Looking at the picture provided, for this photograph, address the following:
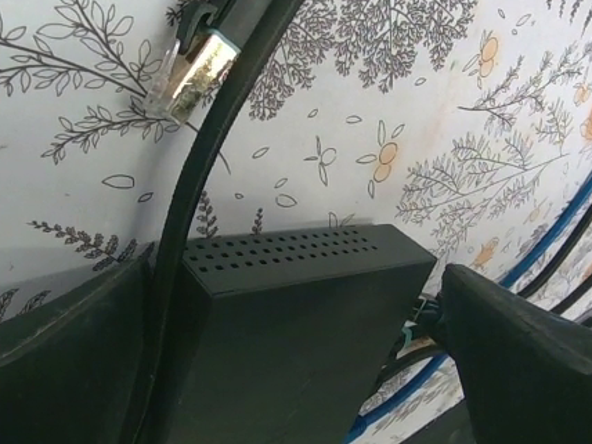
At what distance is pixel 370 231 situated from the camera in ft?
0.661

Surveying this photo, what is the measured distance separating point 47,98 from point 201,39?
0.120ft

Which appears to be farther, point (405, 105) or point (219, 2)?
point (405, 105)

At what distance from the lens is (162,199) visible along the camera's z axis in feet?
0.486

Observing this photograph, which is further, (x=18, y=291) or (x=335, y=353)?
(x=335, y=353)

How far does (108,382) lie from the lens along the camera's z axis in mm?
119

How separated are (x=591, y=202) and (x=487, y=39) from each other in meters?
0.235

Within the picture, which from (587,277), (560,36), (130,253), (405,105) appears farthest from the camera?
(587,277)

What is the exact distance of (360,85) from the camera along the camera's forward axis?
0.576ft

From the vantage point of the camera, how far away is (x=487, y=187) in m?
0.271

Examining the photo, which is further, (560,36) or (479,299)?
(560,36)

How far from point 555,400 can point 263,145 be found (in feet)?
0.345

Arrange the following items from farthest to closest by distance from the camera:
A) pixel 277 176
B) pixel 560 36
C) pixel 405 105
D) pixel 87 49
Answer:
pixel 560 36 > pixel 405 105 > pixel 277 176 > pixel 87 49

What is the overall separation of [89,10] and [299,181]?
0.284 ft

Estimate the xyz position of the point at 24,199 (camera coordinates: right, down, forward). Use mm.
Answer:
(-62, -5, 124)

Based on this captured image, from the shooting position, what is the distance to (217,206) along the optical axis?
0.532ft

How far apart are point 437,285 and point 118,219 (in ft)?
0.636

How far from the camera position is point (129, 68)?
12.4 centimetres

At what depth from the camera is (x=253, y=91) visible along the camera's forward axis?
150 millimetres

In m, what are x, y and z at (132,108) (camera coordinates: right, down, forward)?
(-0.039, -0.027, 0.130)

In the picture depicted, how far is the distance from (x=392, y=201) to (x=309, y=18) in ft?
0.305

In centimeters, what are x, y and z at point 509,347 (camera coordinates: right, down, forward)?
(4.0, 2.4, 10.2)

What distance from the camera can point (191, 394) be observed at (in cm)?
15.1
